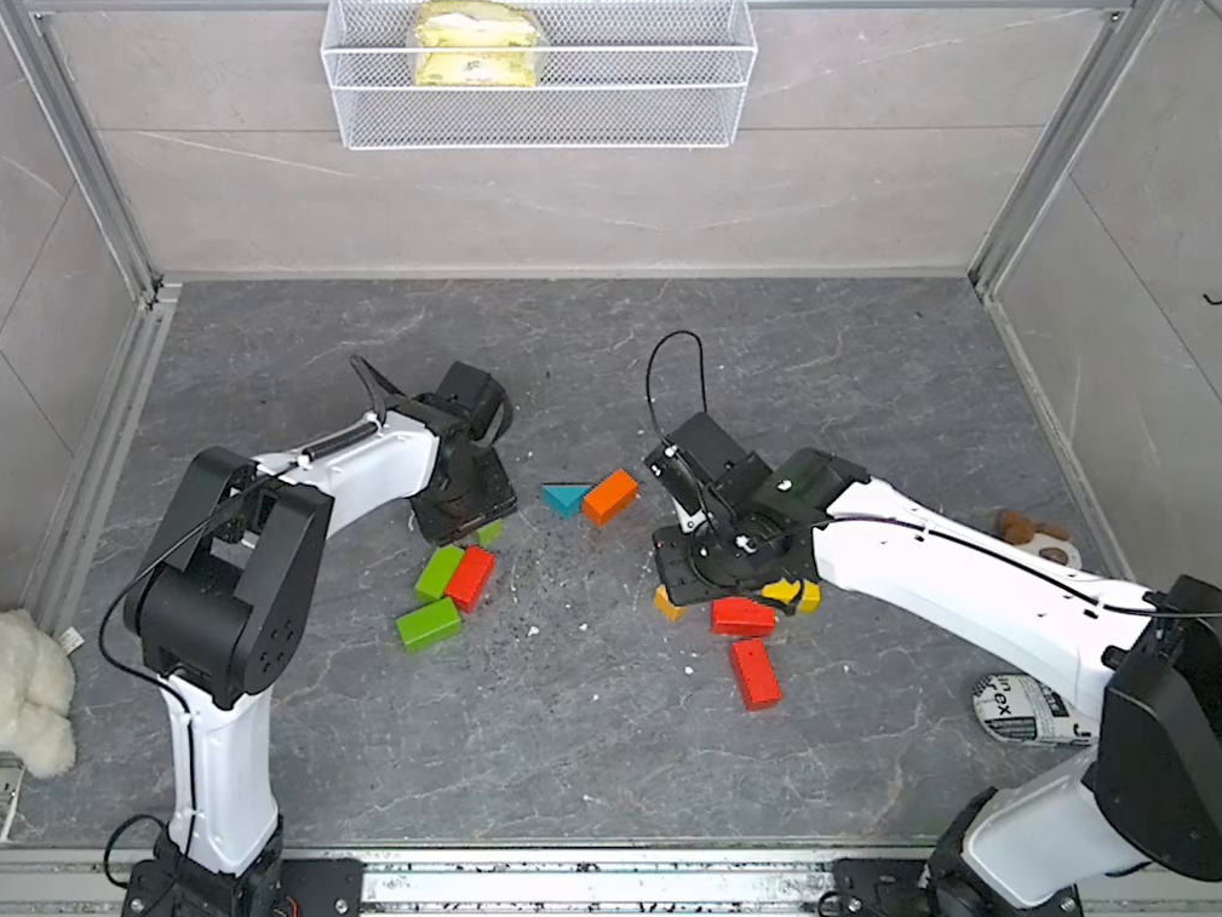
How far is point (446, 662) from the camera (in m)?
0.89
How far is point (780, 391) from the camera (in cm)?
111.0
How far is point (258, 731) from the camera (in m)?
0.60
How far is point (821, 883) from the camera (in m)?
0.77
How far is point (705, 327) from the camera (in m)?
1.18
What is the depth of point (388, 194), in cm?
116.5
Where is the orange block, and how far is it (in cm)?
(613, 496), 98.1 cm
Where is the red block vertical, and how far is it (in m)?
(757, 680), 0.868 m
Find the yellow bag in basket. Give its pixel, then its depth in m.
(462, 44), 0.892 m
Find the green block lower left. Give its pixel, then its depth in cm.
(419, 629), 88.8 cm
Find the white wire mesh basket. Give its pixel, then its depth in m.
(612, 76), 0.901 m
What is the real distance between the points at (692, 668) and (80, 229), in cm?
88.9
